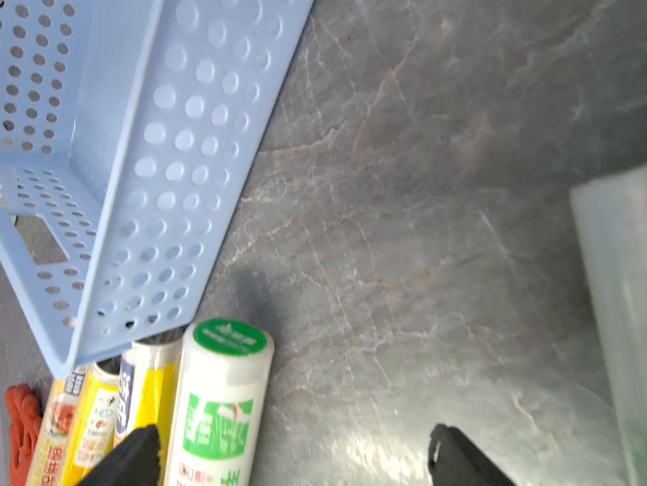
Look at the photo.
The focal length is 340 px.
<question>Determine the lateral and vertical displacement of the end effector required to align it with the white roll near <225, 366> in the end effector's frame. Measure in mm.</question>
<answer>left 31 and down 29</answer>
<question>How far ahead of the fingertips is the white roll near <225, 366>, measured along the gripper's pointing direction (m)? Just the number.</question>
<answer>0.061</answer>
